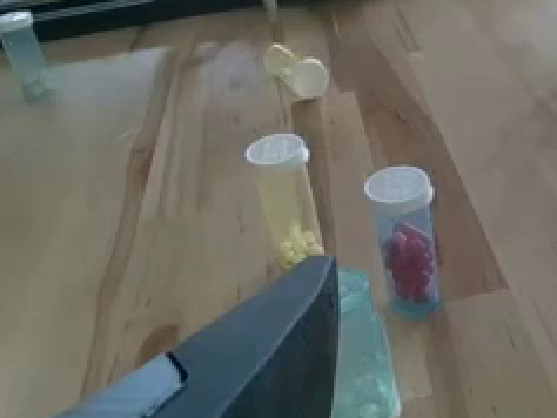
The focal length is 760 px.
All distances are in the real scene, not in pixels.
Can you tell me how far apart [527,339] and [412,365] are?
1.90 inches

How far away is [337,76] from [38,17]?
0.325m

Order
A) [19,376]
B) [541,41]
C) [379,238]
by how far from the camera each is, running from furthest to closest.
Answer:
[541,41]
[19,376]
[379,238]

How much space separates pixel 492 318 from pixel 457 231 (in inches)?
2.56

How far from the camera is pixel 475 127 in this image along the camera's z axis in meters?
0.451

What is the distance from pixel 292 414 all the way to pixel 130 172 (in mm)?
423

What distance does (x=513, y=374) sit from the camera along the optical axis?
29.0 cm

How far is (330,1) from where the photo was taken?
2.299 feet

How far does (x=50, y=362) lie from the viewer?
0.362 metres

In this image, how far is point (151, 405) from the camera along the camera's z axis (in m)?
0.068

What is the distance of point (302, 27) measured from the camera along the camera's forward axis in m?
0.652

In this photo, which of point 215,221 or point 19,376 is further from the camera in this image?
point 215,221

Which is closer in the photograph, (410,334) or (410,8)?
(410,334)

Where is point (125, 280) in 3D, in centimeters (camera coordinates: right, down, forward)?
(-7.2, 3.4, 40.1)

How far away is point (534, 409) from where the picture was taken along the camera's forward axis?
0.274 meters

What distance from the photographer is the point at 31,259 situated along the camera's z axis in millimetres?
434

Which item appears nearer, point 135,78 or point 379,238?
point 379,238

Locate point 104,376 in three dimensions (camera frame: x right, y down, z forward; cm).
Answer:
(-7.0, 7.0, 34.6)

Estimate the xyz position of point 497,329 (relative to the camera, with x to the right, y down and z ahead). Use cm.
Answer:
(9.2, 5.1, 31.2)

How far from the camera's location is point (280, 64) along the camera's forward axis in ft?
1.910

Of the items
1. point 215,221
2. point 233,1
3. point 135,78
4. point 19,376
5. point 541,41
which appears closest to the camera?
point 19,376

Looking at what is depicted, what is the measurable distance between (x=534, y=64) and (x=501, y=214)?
18.3 centimetres

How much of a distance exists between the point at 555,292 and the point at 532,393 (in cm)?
5.8
